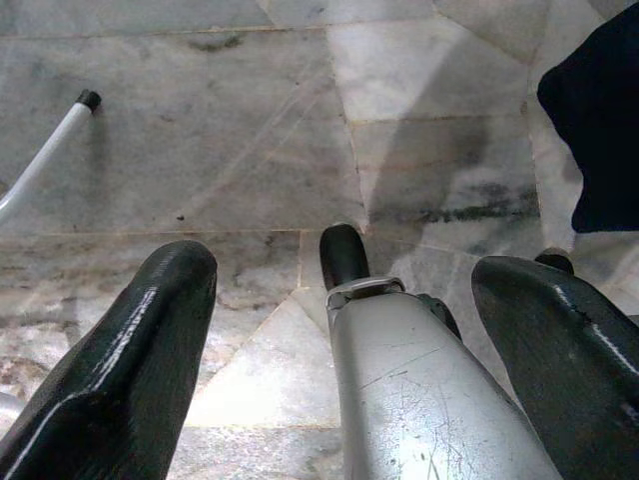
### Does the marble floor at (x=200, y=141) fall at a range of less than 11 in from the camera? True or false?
false

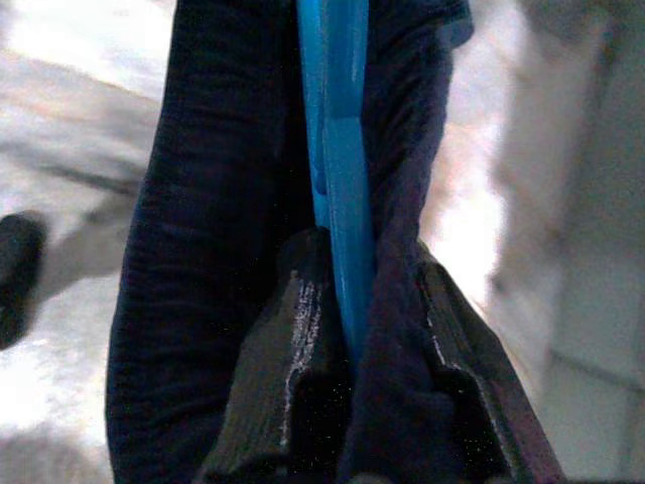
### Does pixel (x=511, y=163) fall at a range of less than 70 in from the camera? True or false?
true

